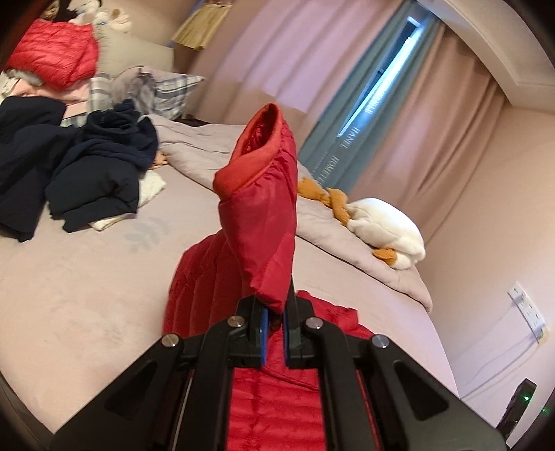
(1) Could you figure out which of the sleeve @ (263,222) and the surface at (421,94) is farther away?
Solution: surface at (421,94)
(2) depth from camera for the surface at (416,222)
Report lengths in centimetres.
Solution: 145.6
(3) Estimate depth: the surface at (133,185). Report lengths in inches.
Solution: 16.0
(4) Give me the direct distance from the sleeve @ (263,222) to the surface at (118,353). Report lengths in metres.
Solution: 0.319
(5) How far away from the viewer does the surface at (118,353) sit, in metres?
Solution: 0.205
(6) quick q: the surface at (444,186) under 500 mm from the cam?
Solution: No.
